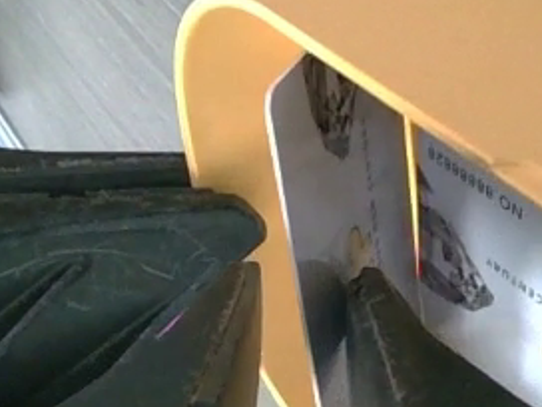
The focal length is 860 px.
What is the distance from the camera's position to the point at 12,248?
0.165 m

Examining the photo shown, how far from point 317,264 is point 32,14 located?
0.334 meters

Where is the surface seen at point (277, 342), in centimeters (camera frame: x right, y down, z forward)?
(0.2, 2.9, 18.6)

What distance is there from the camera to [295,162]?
13.2cm

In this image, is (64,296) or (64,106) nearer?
(64,296)

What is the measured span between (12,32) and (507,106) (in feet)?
1.445

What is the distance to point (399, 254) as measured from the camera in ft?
0.530

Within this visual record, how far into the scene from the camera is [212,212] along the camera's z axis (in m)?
0.171

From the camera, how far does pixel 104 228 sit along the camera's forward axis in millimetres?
167

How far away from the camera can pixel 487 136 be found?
0.090 m

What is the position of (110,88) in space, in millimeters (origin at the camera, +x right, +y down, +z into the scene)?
(-66, -48, 363)

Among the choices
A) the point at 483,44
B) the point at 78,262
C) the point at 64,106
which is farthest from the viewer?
the point at 64,106

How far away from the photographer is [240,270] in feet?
0.448

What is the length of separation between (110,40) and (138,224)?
0.183 meters

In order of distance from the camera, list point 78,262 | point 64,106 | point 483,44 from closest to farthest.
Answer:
point 483,44, point 78,262, point 64,106

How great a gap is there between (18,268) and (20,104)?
1.388ft

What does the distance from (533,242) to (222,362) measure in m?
0.066

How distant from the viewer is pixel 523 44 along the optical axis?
0.106 meters

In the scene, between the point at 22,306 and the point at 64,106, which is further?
the point at 64,106

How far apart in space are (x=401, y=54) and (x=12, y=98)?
0.512 metres

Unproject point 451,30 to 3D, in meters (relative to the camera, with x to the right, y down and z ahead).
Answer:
(0.023, -0.022, 0.109)

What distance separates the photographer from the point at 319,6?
116 mm
